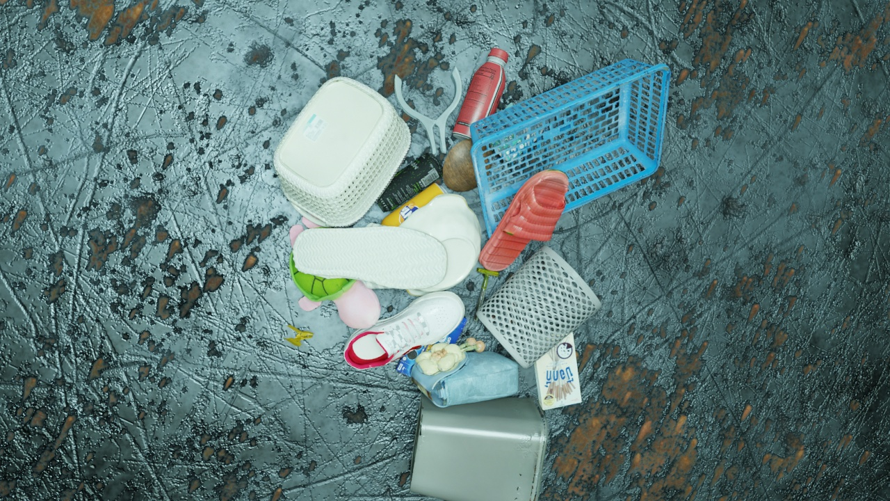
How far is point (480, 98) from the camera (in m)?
1.16
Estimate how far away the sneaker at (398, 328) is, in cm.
114.9
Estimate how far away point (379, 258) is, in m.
1.07
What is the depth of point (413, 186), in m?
1.16
